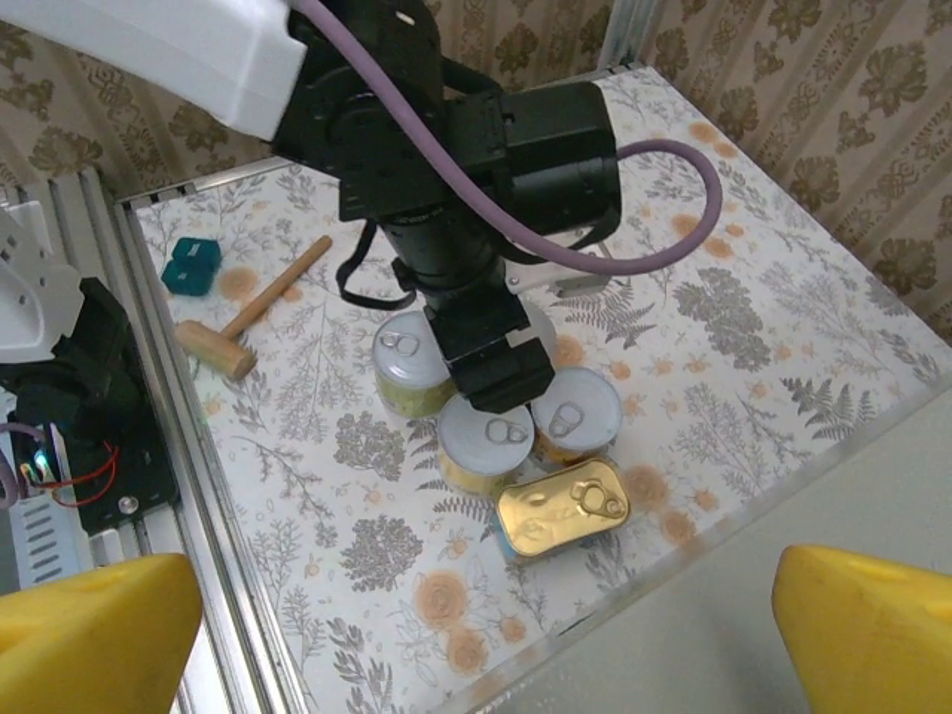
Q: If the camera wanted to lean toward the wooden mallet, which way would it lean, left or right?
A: left
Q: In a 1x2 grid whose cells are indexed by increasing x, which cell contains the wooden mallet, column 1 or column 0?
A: column 0
